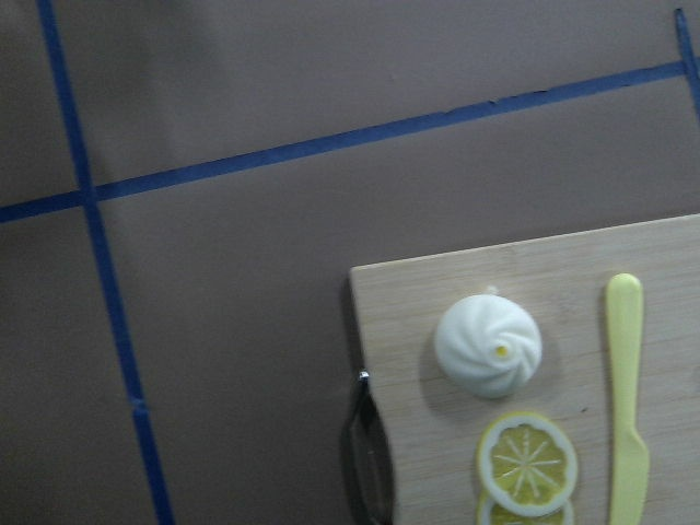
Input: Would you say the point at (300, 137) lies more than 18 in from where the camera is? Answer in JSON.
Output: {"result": false}
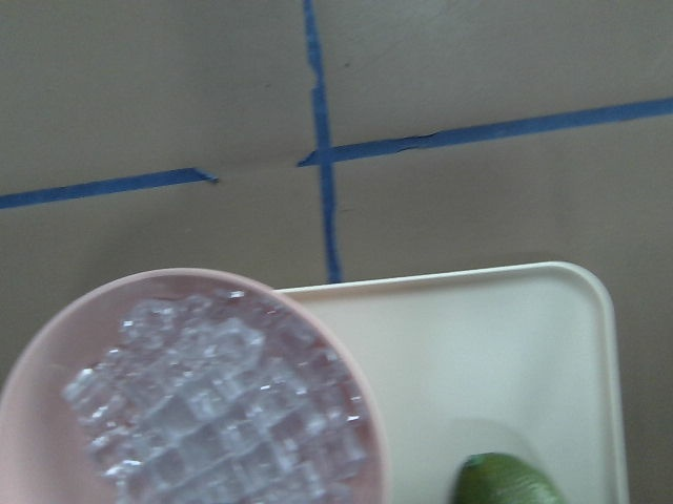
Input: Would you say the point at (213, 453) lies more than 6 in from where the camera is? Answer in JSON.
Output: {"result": true}
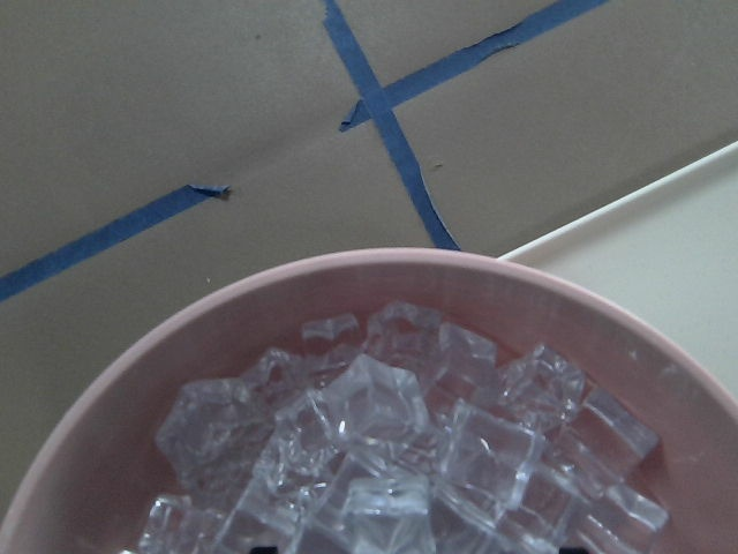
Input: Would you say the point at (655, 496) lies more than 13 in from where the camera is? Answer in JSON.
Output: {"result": false}
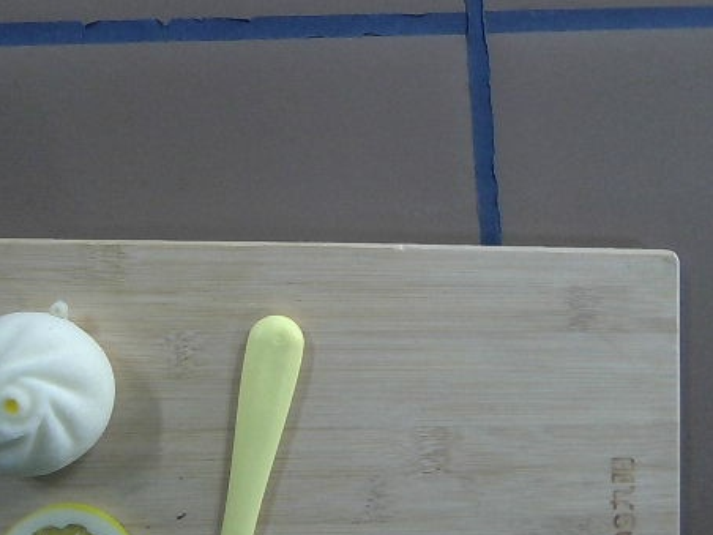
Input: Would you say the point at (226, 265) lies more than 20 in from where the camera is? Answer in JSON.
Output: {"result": false}
